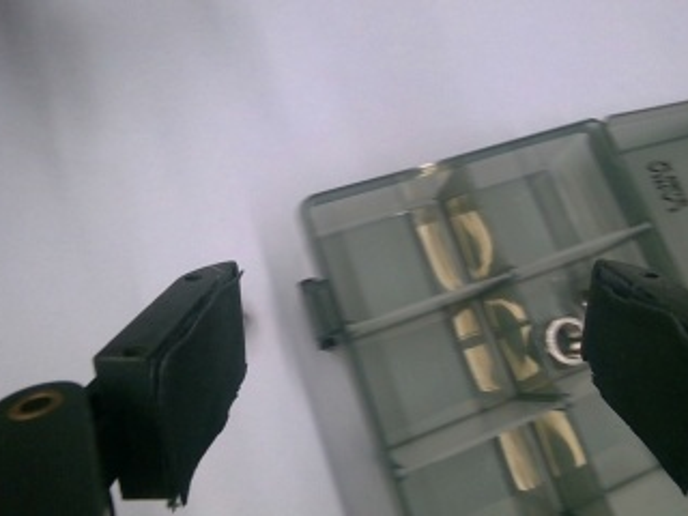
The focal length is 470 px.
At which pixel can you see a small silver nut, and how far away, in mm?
(564, 340), 200 mm

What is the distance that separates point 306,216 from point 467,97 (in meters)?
0.12

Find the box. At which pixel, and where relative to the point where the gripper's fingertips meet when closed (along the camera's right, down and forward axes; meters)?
(379, 248), offset (0.001, -0.011, 0.098)

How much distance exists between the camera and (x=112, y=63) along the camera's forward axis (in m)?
0.23

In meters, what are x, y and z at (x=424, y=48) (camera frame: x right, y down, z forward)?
(0.042, -0.110, 0.241)

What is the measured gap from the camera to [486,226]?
0.21 m

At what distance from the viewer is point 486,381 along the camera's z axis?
0.647 feet

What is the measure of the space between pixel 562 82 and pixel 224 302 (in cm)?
23.4

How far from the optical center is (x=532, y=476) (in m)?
0.19

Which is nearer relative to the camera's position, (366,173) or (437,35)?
(366,173)

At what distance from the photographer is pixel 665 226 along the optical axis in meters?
0.20

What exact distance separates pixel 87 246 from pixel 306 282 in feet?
0.32

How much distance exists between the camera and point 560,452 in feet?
0.63

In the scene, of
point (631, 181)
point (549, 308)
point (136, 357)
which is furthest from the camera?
point (549, 308)

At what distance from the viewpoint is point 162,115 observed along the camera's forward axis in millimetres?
221

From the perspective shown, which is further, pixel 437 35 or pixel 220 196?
pixel 437 35

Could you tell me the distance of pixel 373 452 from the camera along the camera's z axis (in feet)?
0.62

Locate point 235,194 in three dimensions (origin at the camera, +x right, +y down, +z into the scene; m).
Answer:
(-0.048, -0.029, 0.213)

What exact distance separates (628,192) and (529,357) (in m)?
0.08
